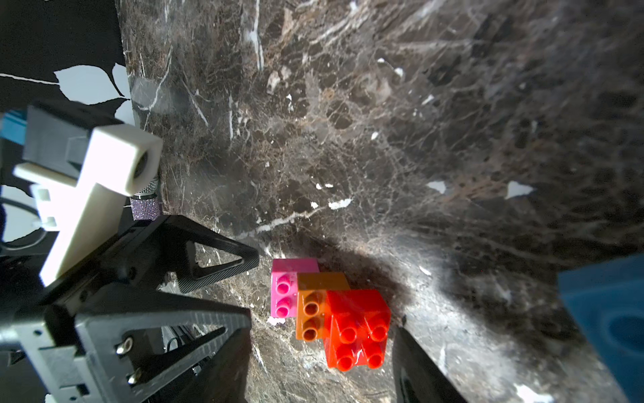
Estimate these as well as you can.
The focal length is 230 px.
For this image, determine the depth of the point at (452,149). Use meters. Roughly 0.100 m.
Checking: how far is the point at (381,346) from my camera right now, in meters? Roughly 0.118 m.
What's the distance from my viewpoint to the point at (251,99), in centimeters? Roughly 19.5 cm.
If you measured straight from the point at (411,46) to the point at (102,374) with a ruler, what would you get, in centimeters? Roughly 21.3 cm.
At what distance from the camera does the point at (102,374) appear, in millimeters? Roughly 114 mm.
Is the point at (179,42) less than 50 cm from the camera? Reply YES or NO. YES.
